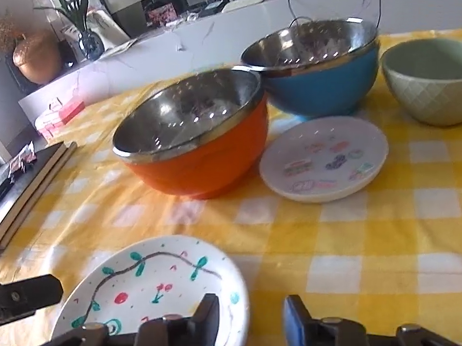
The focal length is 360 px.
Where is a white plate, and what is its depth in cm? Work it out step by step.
Location: (323, 160)
Opposite edges: (261, 176), (387, 143)
Size in the image = sqrt((387 - 261)^2 + (176 - 143)^2) = 130 px
Real size ≈ 9.4 cm
Depth = focal length * real size / size in the image = 360 * 9.4 / 130 = 26.0 cm
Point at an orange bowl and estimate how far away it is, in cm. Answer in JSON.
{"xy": [194, 157], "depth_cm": 22.8}
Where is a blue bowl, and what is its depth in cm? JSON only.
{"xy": [318, 68], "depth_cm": 24.7}
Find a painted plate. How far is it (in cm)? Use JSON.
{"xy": [161, 276], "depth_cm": 22.7}
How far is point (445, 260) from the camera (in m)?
0.18
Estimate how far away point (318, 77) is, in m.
0.25
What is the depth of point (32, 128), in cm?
210.5
